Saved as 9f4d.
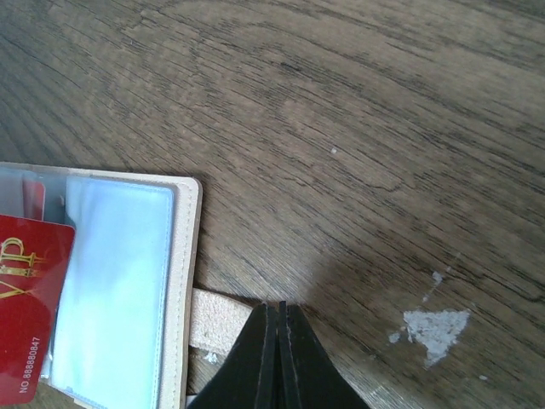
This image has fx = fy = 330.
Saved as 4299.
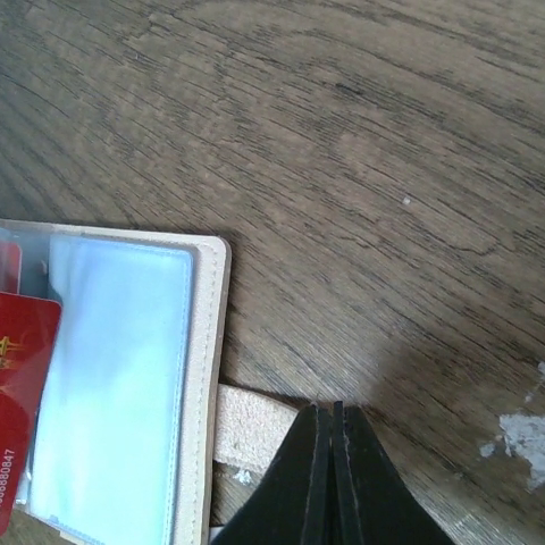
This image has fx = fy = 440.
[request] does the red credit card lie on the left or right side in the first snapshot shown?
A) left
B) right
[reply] A
